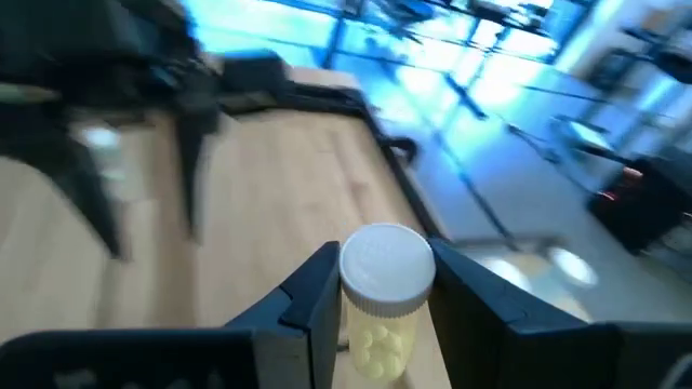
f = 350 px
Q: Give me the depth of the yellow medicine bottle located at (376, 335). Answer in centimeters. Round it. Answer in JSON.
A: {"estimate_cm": 10}
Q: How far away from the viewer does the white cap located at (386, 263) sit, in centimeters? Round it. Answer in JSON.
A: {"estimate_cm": 9}
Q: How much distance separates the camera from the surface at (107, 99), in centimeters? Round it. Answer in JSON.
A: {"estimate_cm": 18}
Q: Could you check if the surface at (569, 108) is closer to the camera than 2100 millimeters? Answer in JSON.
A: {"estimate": false}
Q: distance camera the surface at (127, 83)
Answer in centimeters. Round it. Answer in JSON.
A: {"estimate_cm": 19}
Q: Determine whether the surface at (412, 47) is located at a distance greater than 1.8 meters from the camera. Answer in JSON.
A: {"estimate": true}
